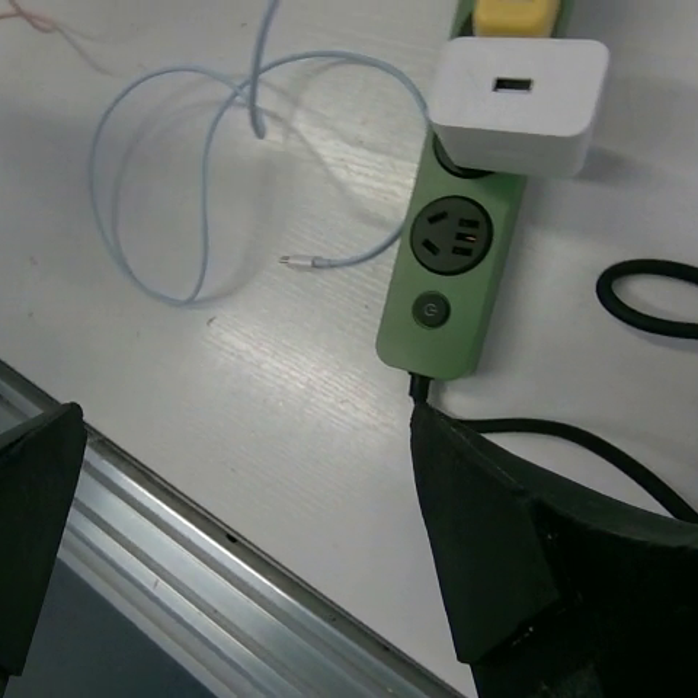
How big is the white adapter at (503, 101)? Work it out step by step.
True size ≈ 5.4 cm
Endpoints: (431, 93), (596, 112)
Size in the image = sqrt((596 - 431)^2 + (112 - 93)^2) = 166 px
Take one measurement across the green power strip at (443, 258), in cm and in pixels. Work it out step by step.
True size ≈ 4.7 cm
Endpoints: (400, 248), (500, 273)
Size in the image = sqrt((500 - 400)^2 + (273 - 248)^2) = 103 px
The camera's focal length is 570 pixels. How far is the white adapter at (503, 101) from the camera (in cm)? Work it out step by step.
Distance = focal length * true size / size in the image = 570 * 5.4 / 166 = 18.5 cm
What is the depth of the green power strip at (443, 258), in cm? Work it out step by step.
Distance = focal length * true size / size in the image = 570 * 4.7 / 103 = 26.0 cm
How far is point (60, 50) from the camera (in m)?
0.413
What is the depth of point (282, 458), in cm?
33.6
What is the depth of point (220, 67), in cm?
35.1
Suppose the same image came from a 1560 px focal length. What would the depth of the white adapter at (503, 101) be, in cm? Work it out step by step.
Distance = focal length * true size / size in the image = 1560 * 5.4 / 166 = 50.7 cm
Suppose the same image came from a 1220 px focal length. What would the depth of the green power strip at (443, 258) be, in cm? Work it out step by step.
Distance = focal length * true size / size in the image = 1220 * 4.7 / 103 = 55.7 cm
